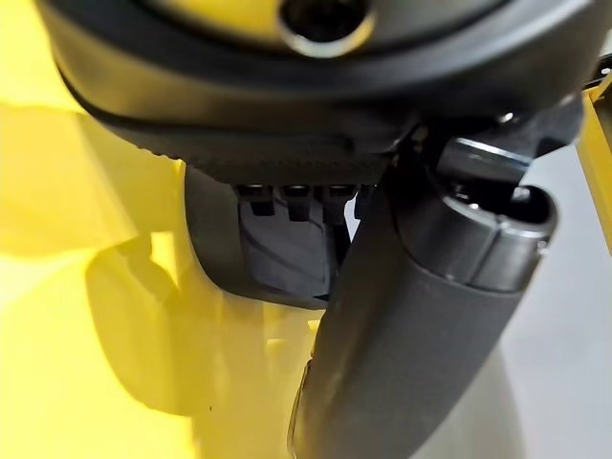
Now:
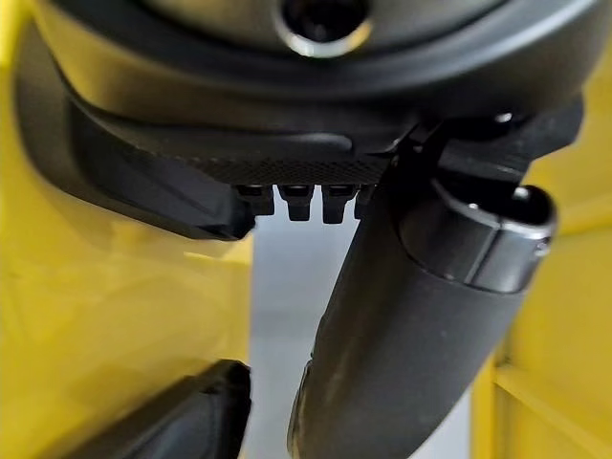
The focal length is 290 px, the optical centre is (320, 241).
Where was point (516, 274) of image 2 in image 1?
on the gripper
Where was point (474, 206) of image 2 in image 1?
on the gripper
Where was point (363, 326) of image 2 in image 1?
on the gripper
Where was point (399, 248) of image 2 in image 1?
on the gripper
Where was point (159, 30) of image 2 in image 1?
on the gripper
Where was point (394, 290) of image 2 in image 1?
on the gripper
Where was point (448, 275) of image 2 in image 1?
on the gripper
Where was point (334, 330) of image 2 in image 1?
on the gripper
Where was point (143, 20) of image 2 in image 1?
on the gripper
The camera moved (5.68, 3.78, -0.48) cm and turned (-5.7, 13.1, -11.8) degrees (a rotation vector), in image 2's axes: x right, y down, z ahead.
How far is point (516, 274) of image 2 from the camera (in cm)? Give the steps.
Match in image 1: it moves with the camera, so can't triangulate
Depth ≈ 5.5 cm
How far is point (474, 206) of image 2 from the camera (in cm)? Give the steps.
Match in image 1: it moves with the camera, so can't triangulate
Depth ≈ 5.3 cm
